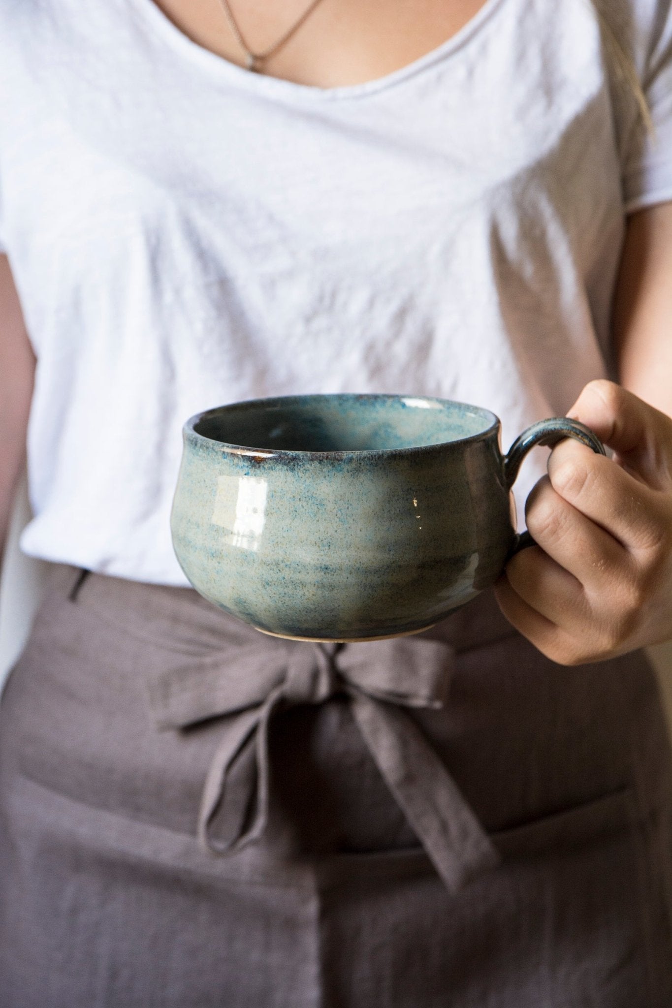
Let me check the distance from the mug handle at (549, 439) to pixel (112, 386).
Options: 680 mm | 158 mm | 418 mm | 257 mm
257 mm
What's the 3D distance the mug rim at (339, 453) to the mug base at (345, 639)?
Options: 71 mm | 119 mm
71 mm
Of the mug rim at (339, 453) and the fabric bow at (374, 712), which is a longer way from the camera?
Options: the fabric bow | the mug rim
the fabric bow
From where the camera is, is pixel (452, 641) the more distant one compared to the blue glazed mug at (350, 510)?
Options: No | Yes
Yes
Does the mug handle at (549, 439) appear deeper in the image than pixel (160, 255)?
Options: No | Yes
No
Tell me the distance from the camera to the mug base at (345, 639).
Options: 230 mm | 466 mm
466 mm
